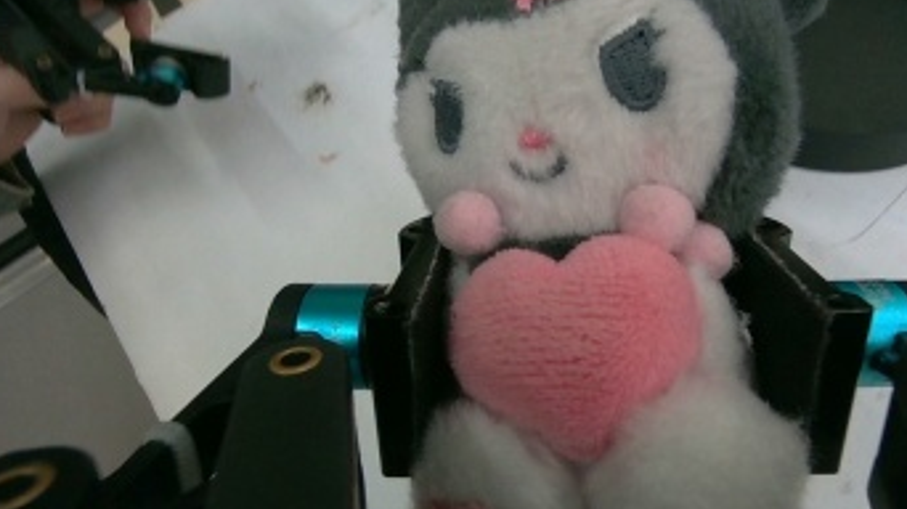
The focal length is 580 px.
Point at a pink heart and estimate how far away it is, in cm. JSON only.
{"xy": [576, 330], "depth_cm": 6.7}
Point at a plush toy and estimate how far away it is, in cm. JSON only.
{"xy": [595, 123], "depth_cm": 7.7}
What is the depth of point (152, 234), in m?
0.335
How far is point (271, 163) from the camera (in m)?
0.343
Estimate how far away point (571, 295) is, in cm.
6.8
